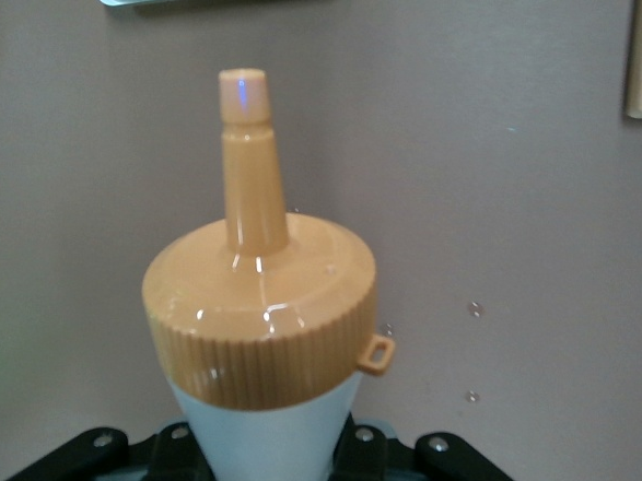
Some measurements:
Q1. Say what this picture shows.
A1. A squeeze bottle with a tan, ribbed cap and a pale body stands between black gripper fingers in front of a plain grey surface.

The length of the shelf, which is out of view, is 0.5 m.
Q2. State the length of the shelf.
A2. The shelf is 0.5 m long.

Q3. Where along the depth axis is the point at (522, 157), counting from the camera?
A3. Approximately 0.30 m

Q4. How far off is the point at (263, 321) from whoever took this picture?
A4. Approximately 0.08 m

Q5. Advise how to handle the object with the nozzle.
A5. Grip the body gently, keeping it upright.

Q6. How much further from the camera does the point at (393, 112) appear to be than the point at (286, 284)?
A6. Approximately 0.22 m

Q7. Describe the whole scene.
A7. A pale bottle with a glossy tan nozzle cap is in the foreground, with black gripper parts on both sides at the bottom. Behind it is a grey surface with a few small, clear droplet-like spots. Parts of other objects show at the top left and top right edges.

